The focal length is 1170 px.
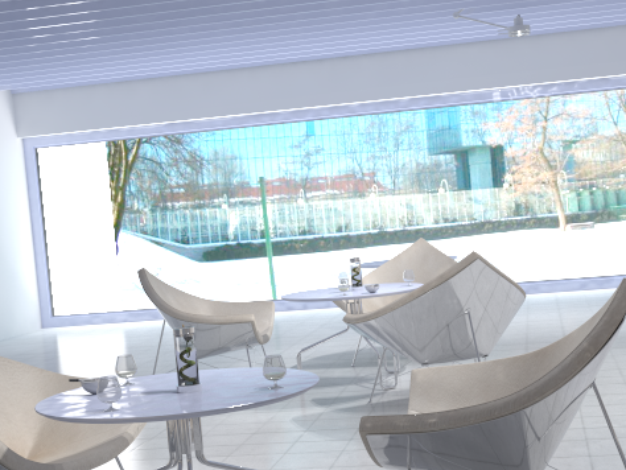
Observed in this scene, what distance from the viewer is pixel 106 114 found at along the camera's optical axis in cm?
1194

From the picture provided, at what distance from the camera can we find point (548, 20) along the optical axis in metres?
10.4

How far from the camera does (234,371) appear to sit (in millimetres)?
3702

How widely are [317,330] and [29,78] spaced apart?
12.9ft

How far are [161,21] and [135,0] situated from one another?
2.40ft

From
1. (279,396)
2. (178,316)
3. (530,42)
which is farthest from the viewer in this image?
(530,42)

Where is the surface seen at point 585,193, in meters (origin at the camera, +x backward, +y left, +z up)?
(-12.84, -2.98, 0.45)

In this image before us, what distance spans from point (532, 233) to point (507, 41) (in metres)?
2.60

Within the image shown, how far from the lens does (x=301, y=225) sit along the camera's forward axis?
1344 centimetres

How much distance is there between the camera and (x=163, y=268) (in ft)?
45.1

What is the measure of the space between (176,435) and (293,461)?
149 centimetres

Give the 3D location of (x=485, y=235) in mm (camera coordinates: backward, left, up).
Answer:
(-13055, -1917, -11)

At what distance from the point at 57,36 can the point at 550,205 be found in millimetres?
6113

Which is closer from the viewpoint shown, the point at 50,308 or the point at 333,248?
the point at 50,308

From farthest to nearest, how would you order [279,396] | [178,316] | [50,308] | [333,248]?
[333,248] > [50,308] > [178,316] > [279,396]

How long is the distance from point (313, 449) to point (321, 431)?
40 centimetres

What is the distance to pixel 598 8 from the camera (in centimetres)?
998

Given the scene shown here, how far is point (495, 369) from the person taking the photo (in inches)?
149

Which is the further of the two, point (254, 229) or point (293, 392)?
point (254, 229)

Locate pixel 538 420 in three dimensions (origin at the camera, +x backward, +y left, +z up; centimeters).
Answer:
(-304, -59, -48)

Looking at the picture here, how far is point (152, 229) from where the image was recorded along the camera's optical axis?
13762 millimetres

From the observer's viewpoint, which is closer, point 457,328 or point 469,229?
point 457,328

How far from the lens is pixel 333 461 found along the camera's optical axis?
4.71 meters
